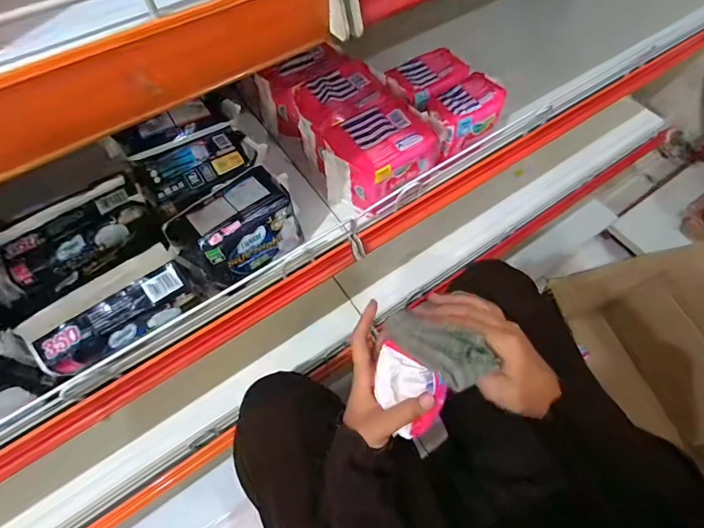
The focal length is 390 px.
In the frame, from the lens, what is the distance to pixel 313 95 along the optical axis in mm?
473

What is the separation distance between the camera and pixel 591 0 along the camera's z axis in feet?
2.897

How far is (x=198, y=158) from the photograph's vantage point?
429mm

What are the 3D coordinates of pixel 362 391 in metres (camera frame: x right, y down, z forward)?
(0.011, 0.126, 0.392)

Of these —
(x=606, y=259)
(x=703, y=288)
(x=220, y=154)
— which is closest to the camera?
(x=220, y=154)

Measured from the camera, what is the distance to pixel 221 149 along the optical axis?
1.434 feet

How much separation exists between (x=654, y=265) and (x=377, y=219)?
29.53 inches

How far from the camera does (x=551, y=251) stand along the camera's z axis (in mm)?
1334

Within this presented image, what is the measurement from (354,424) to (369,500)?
78mm

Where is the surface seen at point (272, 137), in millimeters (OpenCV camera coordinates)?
(-114, -182, 566)

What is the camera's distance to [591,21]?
901 millimetres

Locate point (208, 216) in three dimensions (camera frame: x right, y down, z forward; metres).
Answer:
(-0.141, -0.047, 0.396)

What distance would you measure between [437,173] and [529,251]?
3.362 feet

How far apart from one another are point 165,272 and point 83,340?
0.299 feet

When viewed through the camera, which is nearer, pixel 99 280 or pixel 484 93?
pixel 99 280

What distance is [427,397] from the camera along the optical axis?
359 millimetres

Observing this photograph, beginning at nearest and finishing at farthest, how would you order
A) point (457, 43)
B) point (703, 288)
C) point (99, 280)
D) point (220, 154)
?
point (99, 280) < point (220, 154) < point (457, 43) < point (703, 288)

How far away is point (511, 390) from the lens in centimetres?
34.0

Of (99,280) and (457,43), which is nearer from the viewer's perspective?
(99,280)

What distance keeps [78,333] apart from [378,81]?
42.4cm

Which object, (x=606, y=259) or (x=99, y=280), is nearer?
(x=99, y=280)

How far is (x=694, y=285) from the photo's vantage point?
80.0cm

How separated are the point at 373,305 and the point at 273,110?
1.003 feet
